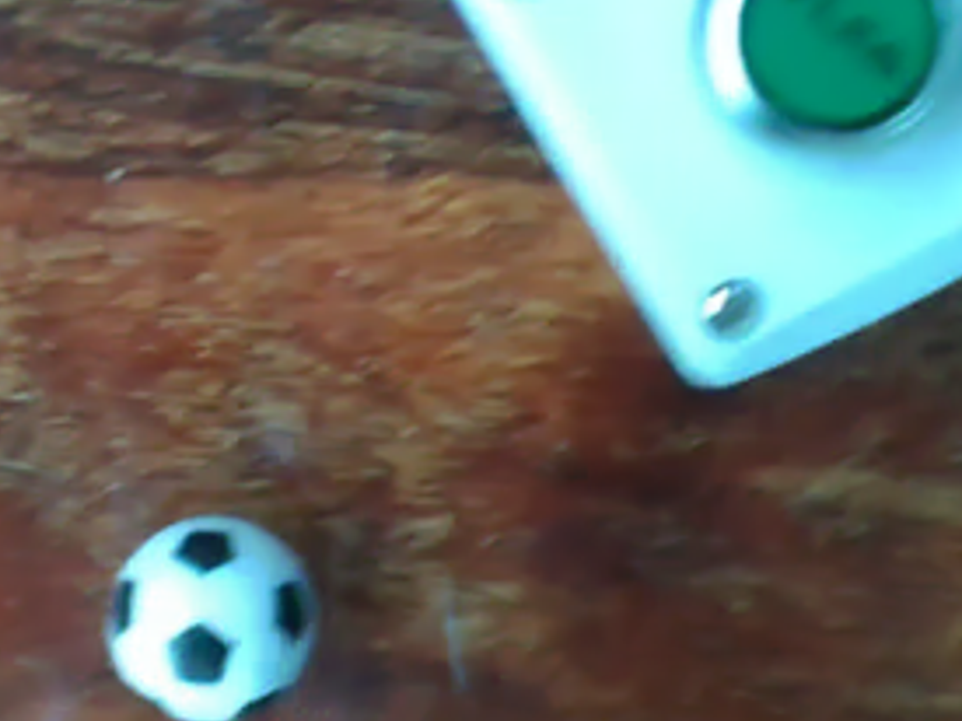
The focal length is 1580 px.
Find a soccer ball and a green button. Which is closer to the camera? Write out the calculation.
Soccer ball: at (215, 614), depth ≈ 26.2 cm
Green button: at (837, 12), depth ≈ 18.3 cm
Compare the depths: 18.3 < 26.2
Answer: green button
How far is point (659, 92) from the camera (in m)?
0.20
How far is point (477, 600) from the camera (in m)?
0.29
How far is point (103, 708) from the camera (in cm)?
30.2
